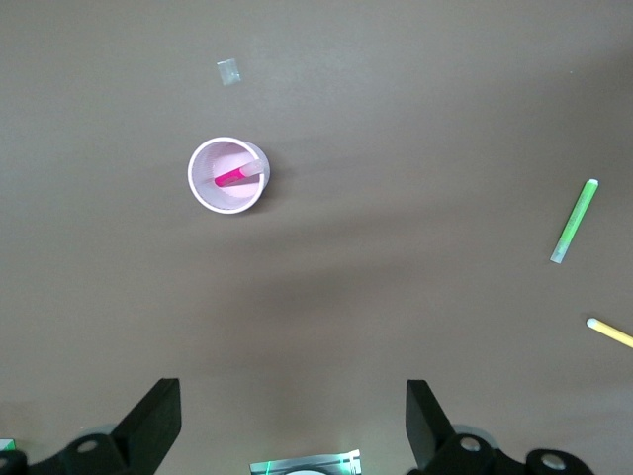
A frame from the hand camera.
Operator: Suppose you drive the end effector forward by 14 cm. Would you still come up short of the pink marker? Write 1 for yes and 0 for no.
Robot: 1
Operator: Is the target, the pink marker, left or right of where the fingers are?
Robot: left
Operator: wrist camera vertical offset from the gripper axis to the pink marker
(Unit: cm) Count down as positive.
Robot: -12.2
